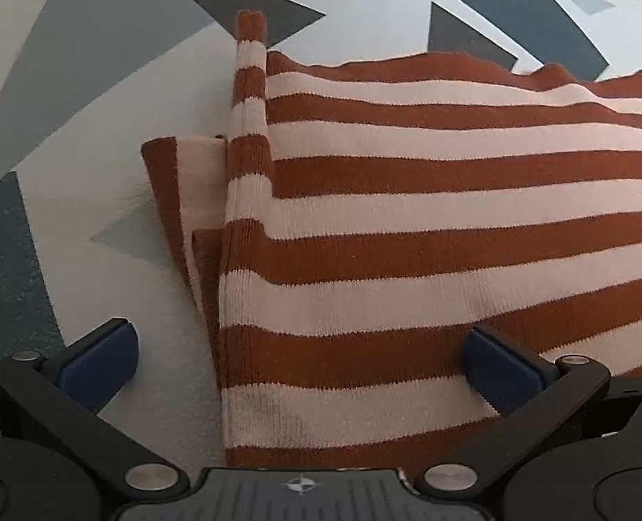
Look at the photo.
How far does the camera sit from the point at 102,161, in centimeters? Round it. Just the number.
19

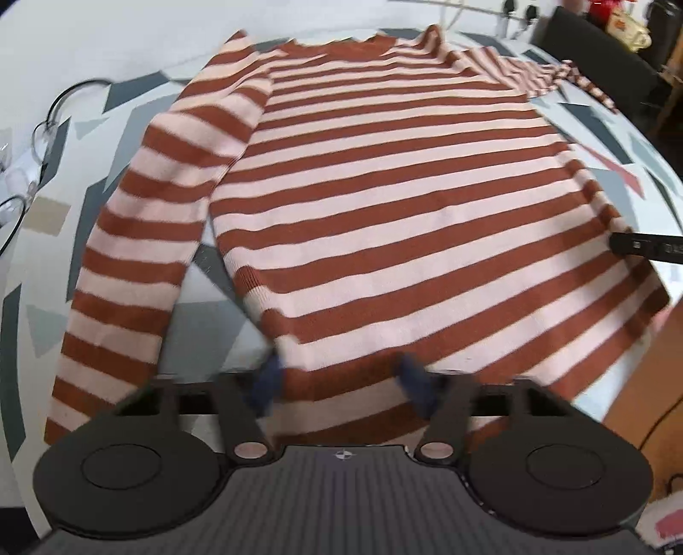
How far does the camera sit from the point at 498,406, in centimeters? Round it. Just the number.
8

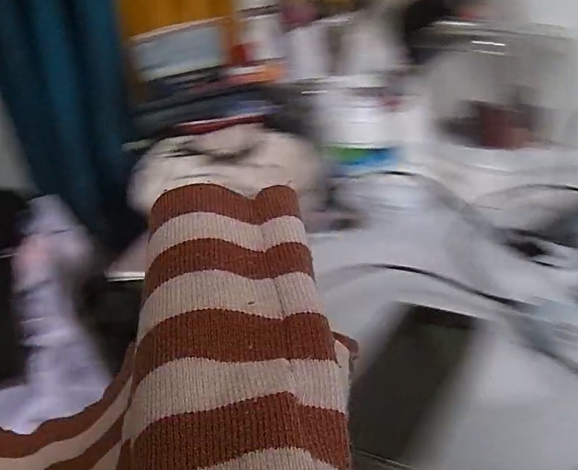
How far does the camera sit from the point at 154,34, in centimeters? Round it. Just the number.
116

